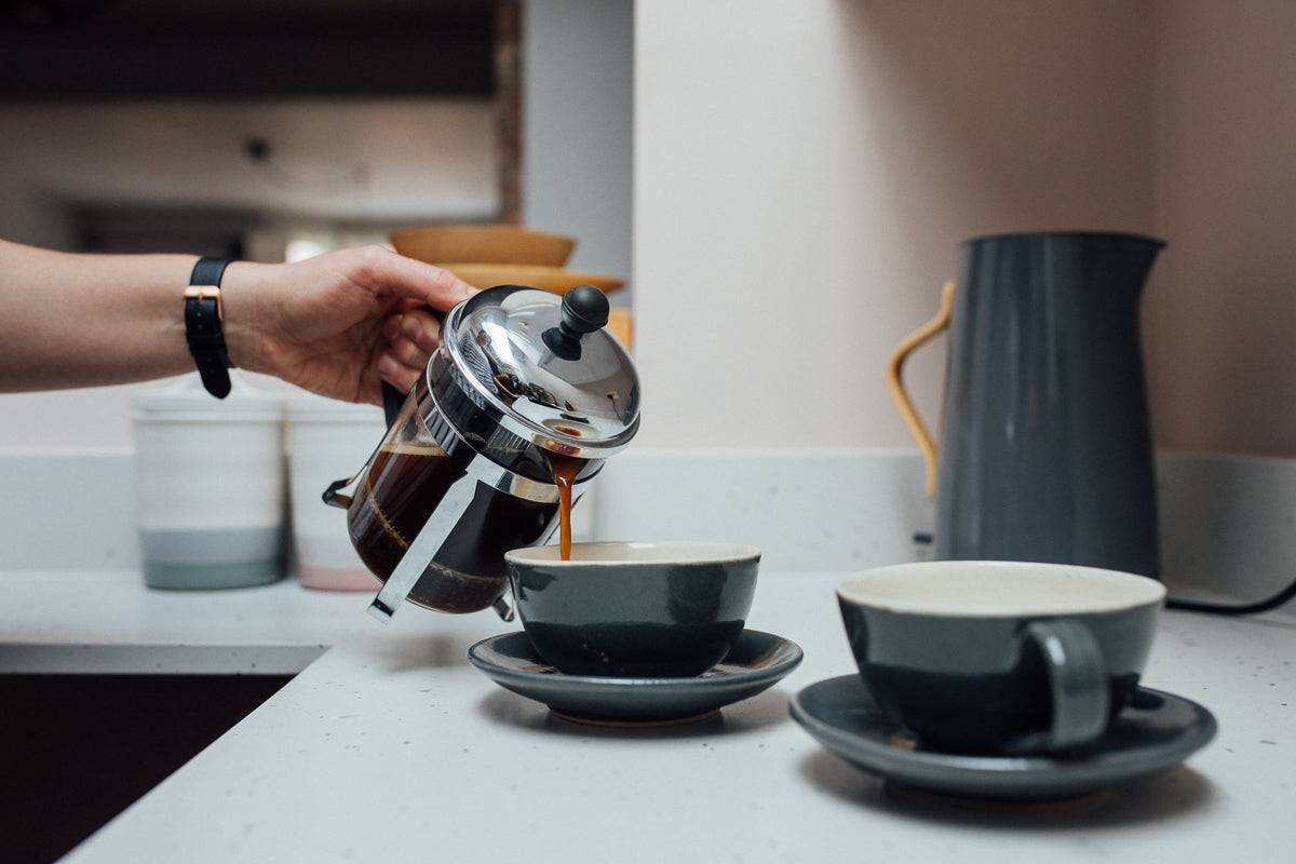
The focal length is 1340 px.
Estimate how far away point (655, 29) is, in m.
1.06
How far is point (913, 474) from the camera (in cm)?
105.2
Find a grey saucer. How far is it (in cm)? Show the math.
Location: (1004, 777)
Edge pixels: (795, 718), (1199, 748)
Size in the image = √((1199 − 795)² + (748 − 718)²) = 405 px
Physical size ≈ 14.6 cm
Distance = focal length × physical size ÷ size in the image = 1340 × 14.6 ÷ 405 = 48.3 cm
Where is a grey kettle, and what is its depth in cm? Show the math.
Location: (1043, 403)
Edge pixels: (1041, 232), (1045, 561)
Size in the image = √((1045 − 1041)² + (561 − 232)²) = 329 px
Physical size ≈ 21.0 cm
Distance = focal length × physical size ÷ size in the image = 1340 × 21.0 ÷ 329 = 85.5 cm
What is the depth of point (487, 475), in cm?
65.1
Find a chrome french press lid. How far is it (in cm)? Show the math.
Location: (537, 374)
Edge pixels: (443, 345), (637, 402)
Size in the image = √((637 − 443)² + (402 − 345)²) = 202 px
Physical size ≈ 9.7 cm
Distance = focal length × physical size ÷ size in the image = 1340 × 9.7 ÷ 202 = 64.3 cm
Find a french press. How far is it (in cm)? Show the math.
Location: (490, 446)
Edge pixels: (370, 611), (598, 291)
Size in the image = √((598 − 370)² + (611 − 291)²) = 393 px
Physical size ≈ 19.3 cm
Distance = focal length × physical size ÷ size in the image = 1340 × 19.3 ÷ 393 = 65.8 cm
